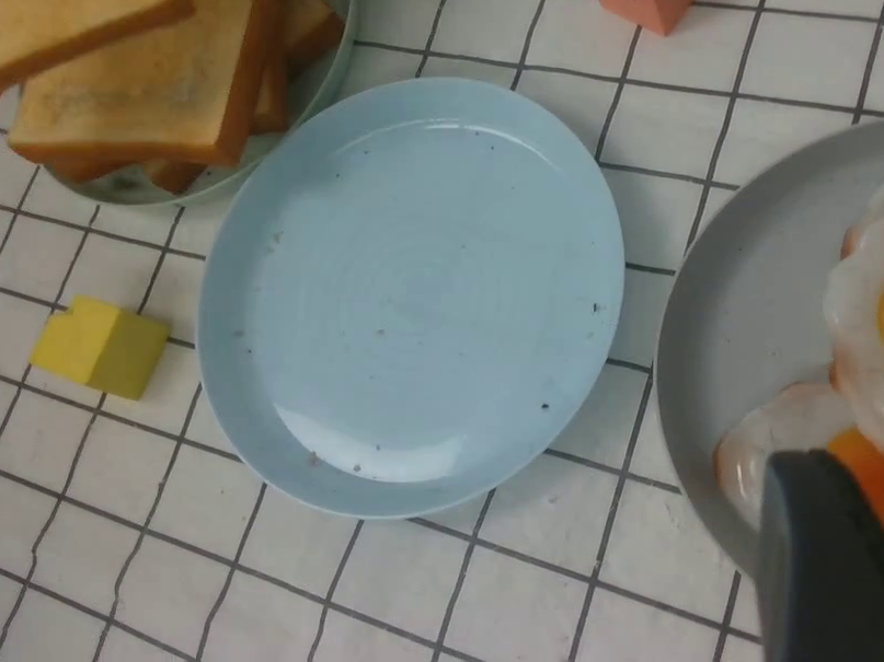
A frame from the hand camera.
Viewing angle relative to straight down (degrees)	29
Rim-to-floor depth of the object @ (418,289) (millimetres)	16
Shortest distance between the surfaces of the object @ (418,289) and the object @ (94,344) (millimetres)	25
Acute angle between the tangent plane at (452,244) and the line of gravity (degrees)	88
